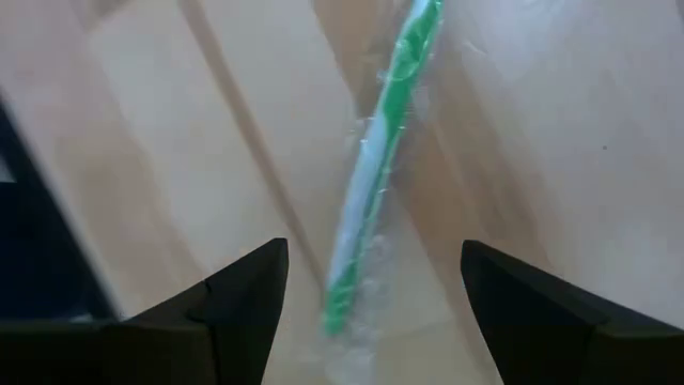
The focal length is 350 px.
Measured only along the gripper's pointing direction, how far away from the fingertips is the plastic-wrapped toothbrush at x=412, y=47?
Answer:
20 mm.
Need the vertical delta between the gripper's pointing axis and the plastic-wrapped toothbrush in gripper coordinates.
Answer:
61 mm up.
In which lateral direction, left or right, does the plastic-wrapped toothbrush sit relative to the gripper?
Answer:
Right.
